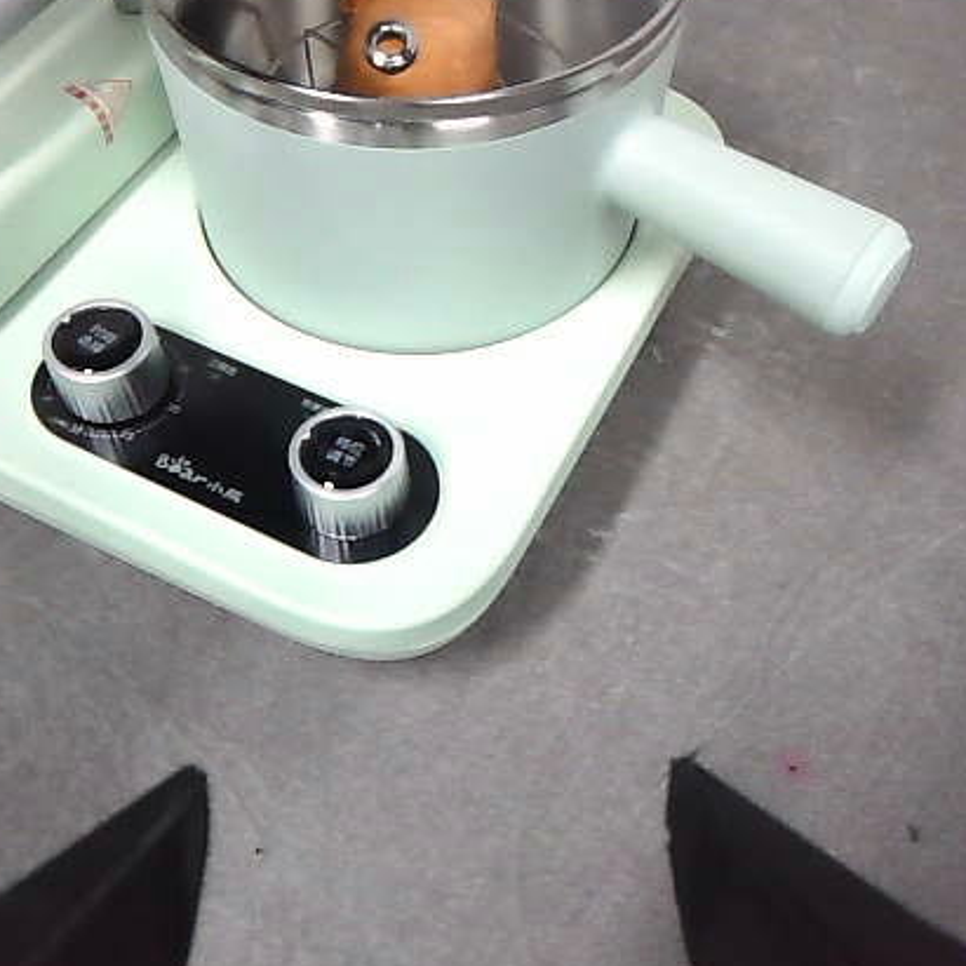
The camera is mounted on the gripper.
I need to point straight at the point at pixel (426, 43). How much left/right, how much up/down in cm? Roughly is fine.
Left: 0 cm, up: 9 cm

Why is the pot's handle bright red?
The pot's handle isn't red; it is pale mint green.

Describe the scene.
A pale mint-green appliance with two silver and black knobs sits on a grey surface, holding a matching pot with a thick handle. An orange-brown object with a metal ring on it is partly visible at the pot's opening. Two dark gripper fingers show at the bottom corners.

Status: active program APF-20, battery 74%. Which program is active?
APF-20

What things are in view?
Pot, cooking appliance, two knobs, orange-brown object, gripper fingers, grey surface.

Teleop check — nudging the hand 10 cm forward, would it still be short of the point at pixel (426, 43)? Yes or no?
Yes

